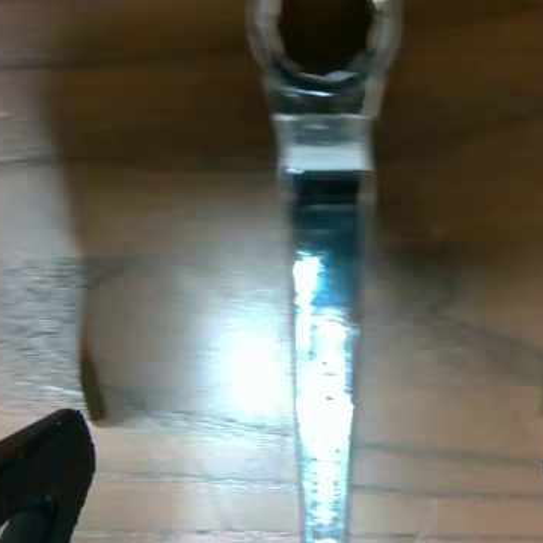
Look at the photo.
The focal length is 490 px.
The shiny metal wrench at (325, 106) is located 0.06 m from the end effector's fingertips.
